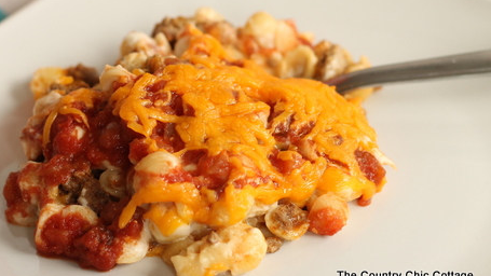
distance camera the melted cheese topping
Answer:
0.365 m
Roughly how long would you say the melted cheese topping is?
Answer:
0.090 m
